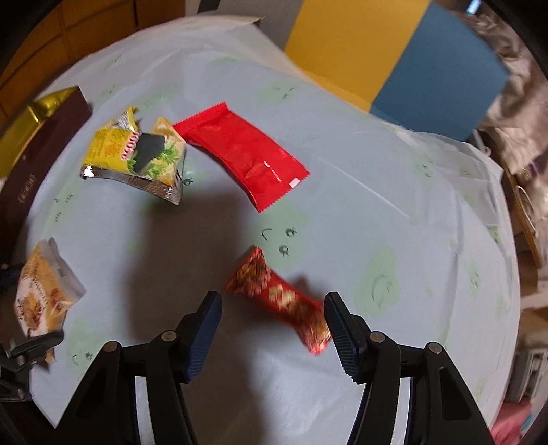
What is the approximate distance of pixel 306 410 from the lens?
0.386 feet

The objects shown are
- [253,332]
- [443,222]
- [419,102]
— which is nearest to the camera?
[253,332]

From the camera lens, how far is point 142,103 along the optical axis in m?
0.18

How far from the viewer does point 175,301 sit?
130mm

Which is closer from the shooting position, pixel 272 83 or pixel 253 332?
pixel 253 332

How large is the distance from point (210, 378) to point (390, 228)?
198 mm

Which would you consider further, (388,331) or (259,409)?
(388,331)

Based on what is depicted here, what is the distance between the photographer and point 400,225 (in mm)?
182

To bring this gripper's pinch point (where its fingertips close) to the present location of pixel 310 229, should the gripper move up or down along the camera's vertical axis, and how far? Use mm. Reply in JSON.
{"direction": "up", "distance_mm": 44}

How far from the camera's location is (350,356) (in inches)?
2.71

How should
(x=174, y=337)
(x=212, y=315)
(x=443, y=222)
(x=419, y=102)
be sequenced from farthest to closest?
(x=419, y=102), (x=443, y=222), (x=212, y=315), (x=174, y=337)

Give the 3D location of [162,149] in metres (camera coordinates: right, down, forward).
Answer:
(-0.083, -0.068, 0.134)

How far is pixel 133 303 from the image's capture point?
0.403 ft

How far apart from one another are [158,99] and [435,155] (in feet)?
2.15

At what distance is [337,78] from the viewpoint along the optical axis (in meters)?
0.56

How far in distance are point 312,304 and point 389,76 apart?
75.3 cm

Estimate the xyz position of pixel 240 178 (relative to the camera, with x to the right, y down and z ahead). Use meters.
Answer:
(-0.024, -0.046, 0.158)

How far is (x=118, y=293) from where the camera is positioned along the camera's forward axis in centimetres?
12.2

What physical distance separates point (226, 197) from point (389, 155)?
19.7 centimetres

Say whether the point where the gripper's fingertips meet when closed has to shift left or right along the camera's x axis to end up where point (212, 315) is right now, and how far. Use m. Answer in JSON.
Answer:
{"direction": "left", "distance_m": 0.033}

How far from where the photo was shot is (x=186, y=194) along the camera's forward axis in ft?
0.51

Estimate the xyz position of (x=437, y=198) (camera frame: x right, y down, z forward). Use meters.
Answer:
(0.218, -0.052, 0.208)

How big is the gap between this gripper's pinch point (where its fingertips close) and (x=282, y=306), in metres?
0.009

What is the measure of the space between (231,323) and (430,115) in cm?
81.5

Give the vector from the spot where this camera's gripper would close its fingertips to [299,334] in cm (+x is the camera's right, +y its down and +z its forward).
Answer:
(1.8, 3.1, 0.6)

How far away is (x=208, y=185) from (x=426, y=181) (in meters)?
0.26

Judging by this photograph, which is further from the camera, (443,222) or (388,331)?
(443,222)
